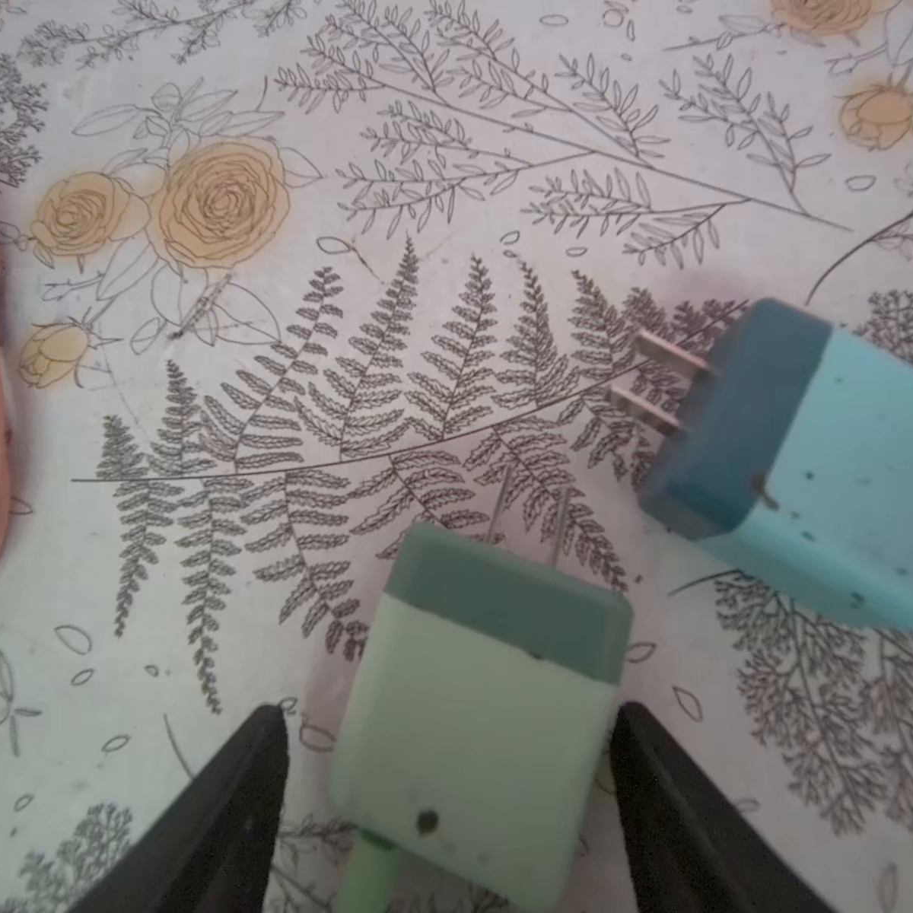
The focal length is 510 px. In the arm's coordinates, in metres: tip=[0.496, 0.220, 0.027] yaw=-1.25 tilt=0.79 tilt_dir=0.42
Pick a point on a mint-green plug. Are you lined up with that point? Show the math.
Mint-green plug: pixel (480, 759)
Where the gripper would land, going straight down: (444, 737)
Error right in the picture ≈ 0.007 m
Error up in the picture ≈ 0.000 m
Picture right, in the arm's axes = (cos(yaw), sin(yaw)) = (cos(-1.25), sin(-1.25)) = (0.315, -0.949)
Picture up, in the arm's axes = (-sin(yaw), cos(yaw)) = (0.949, 0.315)
Move = error right × picture right + error up × picture up = 0.007 × (0.315, -0.949) + 0.000 × (0.949, 0.315) = (0.002, -0.007) m
Target = tip + move = (0.496, 0.220) + (0.002, -0.007) = (0.498, 0.213) m
Distance to move = √(0.002² + (-0.007)²) = 0.007 m
Lined up (within 0.02 m)? 0.007 < 0.02, so yes
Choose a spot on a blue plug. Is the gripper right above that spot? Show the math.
Blue plug: pixel (836, 474)
Where the gripper would land, going straight down: (444, 737)
Error right in the picture ≈ 0.067 m
Error up in the picture ≈ 0.040 m
Picture right, in the arm's axes = (cos(yaw), sin(yaw)) = (cos(-1.25), sin(-1.25)) = (0.315, -0.949)
Picture up, in the arm's axes = (-sin(yaw), cos(yaw)) = (0.949, 0.315)
Move = error right × picture right + error up × picture up = 0.067 × (0.315, -0.949) + 0.040 × (0.949, 0.315) = (0.059, -0.051) m
Target = tip + move = (0.496, 0.220) + (0.059, -0.051) = (0.555, 0.169) m
Distance to move = √(0.059² + (-0.051)²) = 0.078 m
Lined up (within 0.02 m)? 0.078 ≥ 0.02, so no
